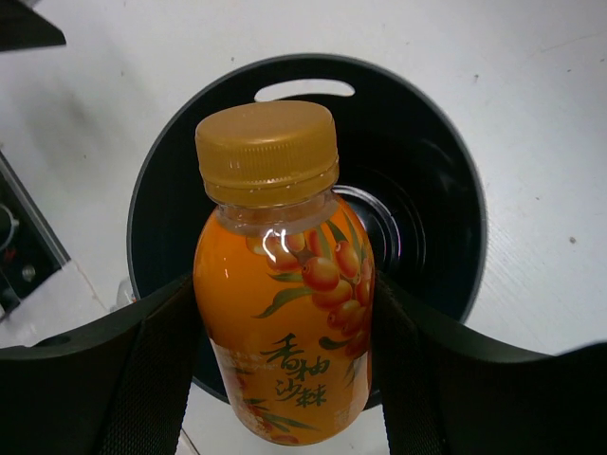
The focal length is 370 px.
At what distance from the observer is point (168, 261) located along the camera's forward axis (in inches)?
8.98

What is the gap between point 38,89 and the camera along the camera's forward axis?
52.5 centimetres

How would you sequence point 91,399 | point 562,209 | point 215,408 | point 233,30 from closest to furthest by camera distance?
point 91,399
point 562,209
point 215,408
point 233,30

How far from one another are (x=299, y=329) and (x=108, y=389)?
0.168ft

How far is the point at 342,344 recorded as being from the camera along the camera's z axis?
0.117 meters

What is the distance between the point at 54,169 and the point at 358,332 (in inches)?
21.52

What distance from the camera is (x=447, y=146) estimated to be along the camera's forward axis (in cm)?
19.7

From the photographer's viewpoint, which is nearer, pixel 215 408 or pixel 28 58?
pixel 215 408

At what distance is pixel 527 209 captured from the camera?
0.398 meters

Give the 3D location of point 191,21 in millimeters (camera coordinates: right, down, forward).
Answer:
(-150, -282, 489)

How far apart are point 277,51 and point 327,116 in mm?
412

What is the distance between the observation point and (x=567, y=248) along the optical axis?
1.274 feet

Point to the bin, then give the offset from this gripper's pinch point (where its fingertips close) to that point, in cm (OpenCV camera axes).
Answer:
(446, 171), offset (8.7, -5.2, 6.0)

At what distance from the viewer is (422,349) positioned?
78mm

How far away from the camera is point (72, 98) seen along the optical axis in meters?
0.514

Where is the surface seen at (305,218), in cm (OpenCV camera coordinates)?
(0.1, -0.4, 10.6)

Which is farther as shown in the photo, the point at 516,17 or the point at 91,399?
the point at 516,17

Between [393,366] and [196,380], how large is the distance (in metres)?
0.127
